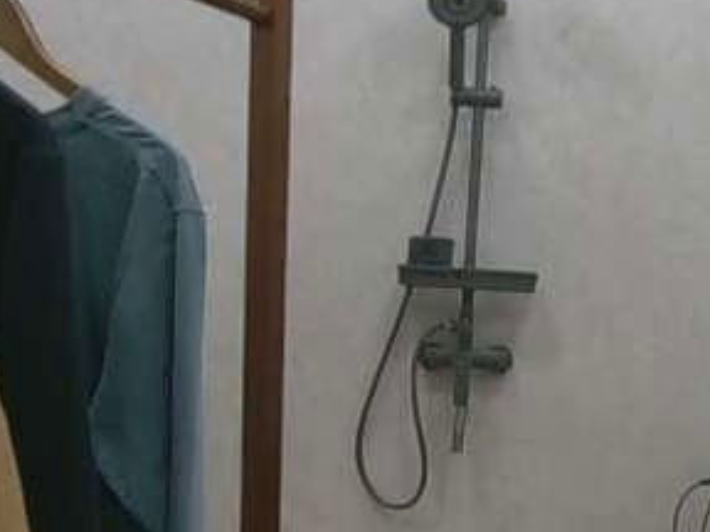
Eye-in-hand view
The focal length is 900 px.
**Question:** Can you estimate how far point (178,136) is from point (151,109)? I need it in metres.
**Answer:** 0.08 meters

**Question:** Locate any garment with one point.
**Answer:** (146,341)

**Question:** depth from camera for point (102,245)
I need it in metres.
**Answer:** 0.78 meters

